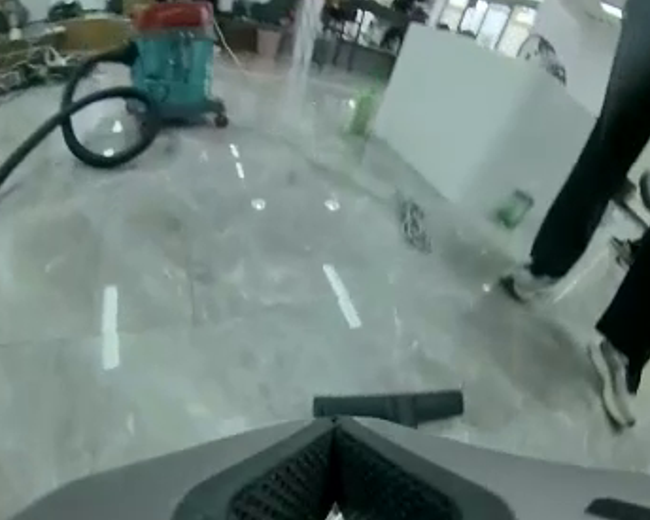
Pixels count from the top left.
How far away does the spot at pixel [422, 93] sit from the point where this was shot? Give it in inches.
45.2in.

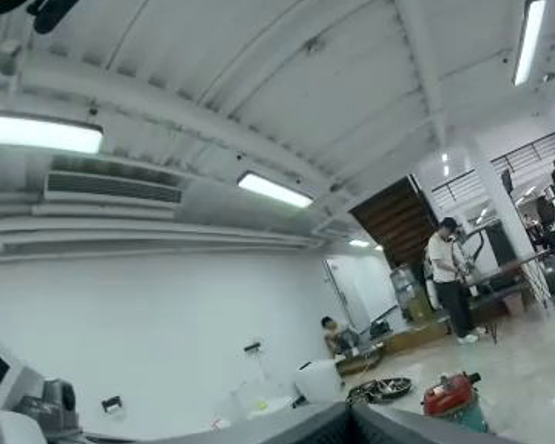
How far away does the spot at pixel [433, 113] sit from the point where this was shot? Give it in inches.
94.6in.

